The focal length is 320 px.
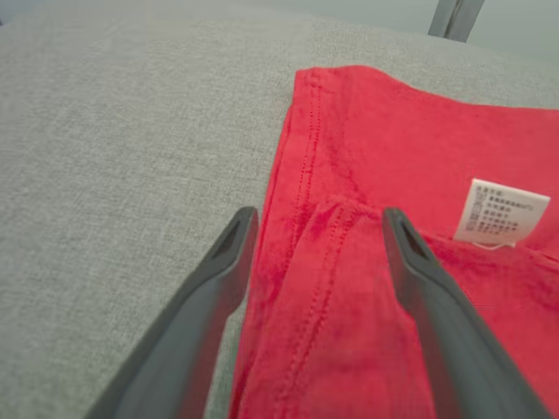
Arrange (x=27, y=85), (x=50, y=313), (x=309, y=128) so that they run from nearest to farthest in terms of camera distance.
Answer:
(x=50, y=313) → (x=309, y=128) → (x=27, y=85)

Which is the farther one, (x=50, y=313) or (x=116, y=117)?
(x=116, y=117)

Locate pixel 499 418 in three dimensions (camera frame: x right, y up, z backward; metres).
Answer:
(0.037, -0.035, -0.049)

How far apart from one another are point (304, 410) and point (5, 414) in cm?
10.1

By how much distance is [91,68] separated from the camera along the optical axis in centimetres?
23.0

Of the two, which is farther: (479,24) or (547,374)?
(479,24)

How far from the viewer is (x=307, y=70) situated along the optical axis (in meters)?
0.217

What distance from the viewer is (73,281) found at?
136 mm

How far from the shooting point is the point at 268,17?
308 millimetres

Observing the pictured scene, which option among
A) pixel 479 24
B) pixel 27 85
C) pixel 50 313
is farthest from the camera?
pixel 479 24

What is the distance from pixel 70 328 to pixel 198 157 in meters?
0.095

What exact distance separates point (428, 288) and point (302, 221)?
7.8 cm

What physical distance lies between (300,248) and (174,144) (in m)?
0.098

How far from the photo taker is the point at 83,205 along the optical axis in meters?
0.157

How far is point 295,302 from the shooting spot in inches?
4.78

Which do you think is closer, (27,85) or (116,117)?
(116,117)

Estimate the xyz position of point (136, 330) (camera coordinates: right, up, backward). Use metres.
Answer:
(-0.054, -0.046, -0.125)

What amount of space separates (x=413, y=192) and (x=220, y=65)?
0.169m

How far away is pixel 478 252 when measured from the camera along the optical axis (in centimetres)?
12.9

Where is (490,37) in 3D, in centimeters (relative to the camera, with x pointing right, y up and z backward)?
(40.3, 33.0, -54.5)

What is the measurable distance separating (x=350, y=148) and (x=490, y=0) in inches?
22.56

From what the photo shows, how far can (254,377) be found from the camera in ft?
0.358

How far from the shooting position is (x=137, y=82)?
0.219 m
